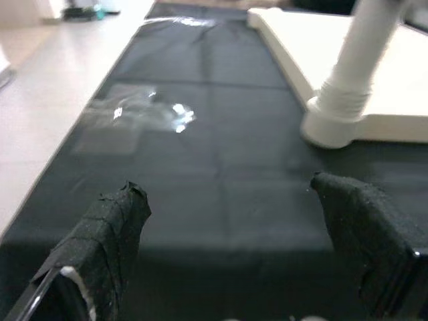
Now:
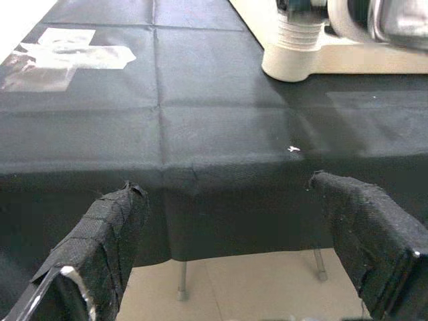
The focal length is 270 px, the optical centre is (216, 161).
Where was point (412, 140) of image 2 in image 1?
out of view
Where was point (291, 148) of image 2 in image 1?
hidden
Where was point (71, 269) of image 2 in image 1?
on the gripper
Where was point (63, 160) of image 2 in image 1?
hidden
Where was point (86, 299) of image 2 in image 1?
on the gripper
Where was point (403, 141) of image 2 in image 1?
out of view
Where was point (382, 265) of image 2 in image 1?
on the gripper
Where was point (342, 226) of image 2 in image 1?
on the gripper
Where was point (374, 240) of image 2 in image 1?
on the gripper
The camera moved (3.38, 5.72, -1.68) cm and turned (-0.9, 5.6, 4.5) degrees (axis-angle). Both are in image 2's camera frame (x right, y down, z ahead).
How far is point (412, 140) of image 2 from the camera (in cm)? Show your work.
In image 1: out of view, so can't triangulate
Depth by eye ≈ 25.2 cm
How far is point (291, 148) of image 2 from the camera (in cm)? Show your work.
In image 1: hidden, so can't triangulate
Depth by eye ≈ 23.6 cm
